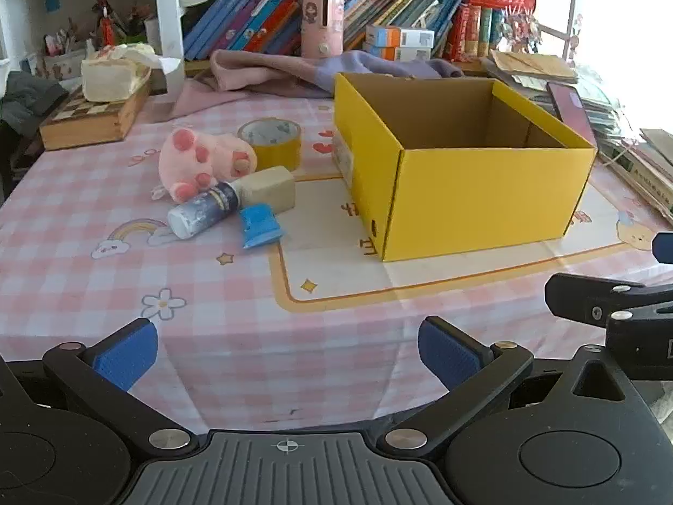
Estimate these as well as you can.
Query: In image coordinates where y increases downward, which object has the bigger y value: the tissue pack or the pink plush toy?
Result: the pink plush toy
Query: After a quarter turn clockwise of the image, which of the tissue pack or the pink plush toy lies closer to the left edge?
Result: the pink plush toy
